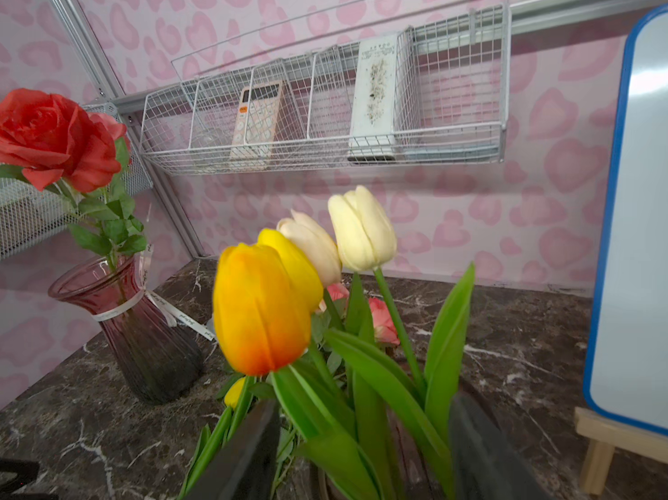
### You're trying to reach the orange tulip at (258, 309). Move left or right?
It's left for the orange tulip at (258, 309).

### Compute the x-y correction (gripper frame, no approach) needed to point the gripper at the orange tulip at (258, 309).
Move 0.034 m to the left and 0.024 m up.

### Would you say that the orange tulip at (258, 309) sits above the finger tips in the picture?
Yes.

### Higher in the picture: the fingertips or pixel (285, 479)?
In the picture, the fingertips appear higher than pixel (285, 479).

